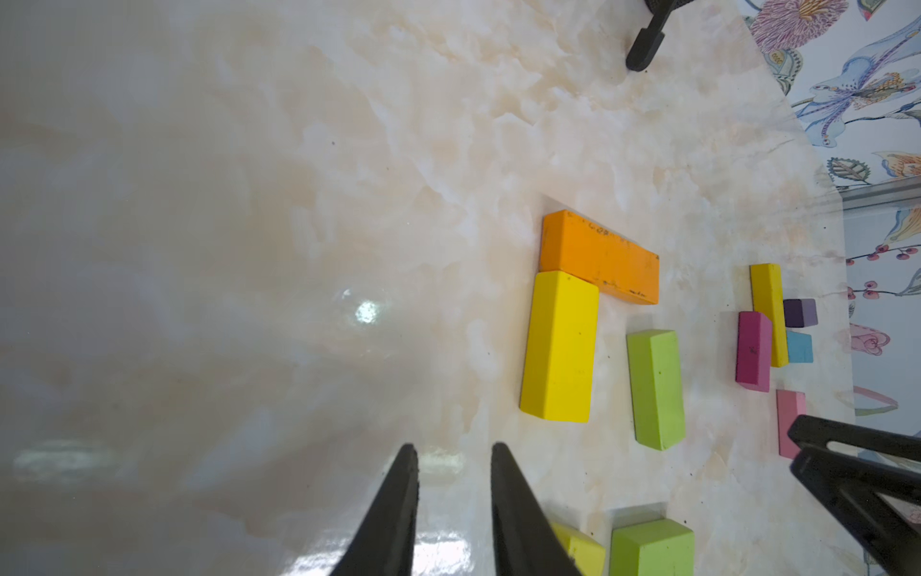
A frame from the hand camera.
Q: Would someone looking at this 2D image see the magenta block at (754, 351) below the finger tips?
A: No.
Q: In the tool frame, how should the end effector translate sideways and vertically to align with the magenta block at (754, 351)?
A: 10.0 inches to the right, then 3.3 inches down.
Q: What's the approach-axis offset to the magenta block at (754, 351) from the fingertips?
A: 6.2 inches.
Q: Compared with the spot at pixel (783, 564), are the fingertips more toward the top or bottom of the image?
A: Top.
